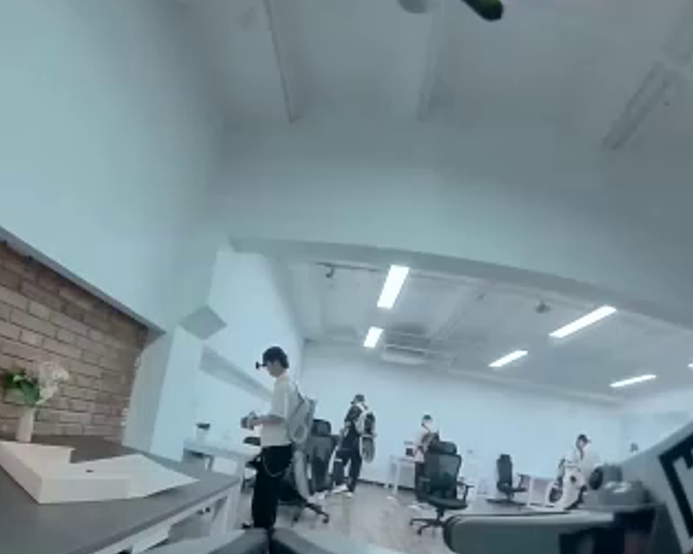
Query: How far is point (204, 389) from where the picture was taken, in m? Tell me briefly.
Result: Close to 2.57m.
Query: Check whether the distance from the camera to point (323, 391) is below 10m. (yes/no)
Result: yes
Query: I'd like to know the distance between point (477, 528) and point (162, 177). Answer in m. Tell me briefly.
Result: They're about 1.96m apart.
